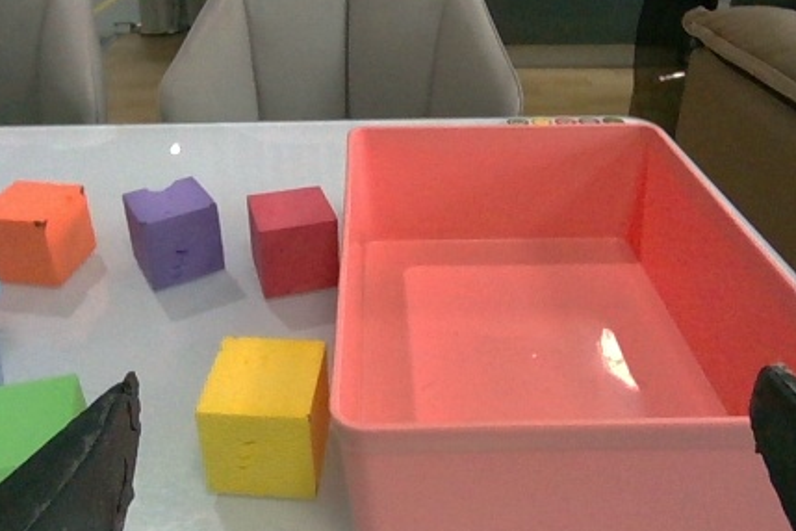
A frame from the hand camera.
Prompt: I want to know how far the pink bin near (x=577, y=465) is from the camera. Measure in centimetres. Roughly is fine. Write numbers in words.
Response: thirty-two centimetres

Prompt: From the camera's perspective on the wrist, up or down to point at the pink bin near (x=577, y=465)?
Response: down

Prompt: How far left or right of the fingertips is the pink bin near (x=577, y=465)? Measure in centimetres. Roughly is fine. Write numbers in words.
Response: right by nine centimetres

